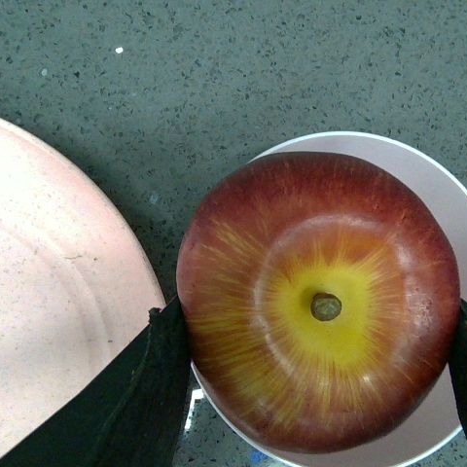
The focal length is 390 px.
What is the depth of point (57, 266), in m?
0.16
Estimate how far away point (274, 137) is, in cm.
18.7
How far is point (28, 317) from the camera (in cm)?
15.4
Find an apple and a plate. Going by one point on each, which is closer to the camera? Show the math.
Apple: pixel (318, 281), depth ≈ 8.5 cm
Plate: pixel (62, 289), depth ≈ 15.5 cm
Comparison: 8.5 < 15.5
Answer: apple
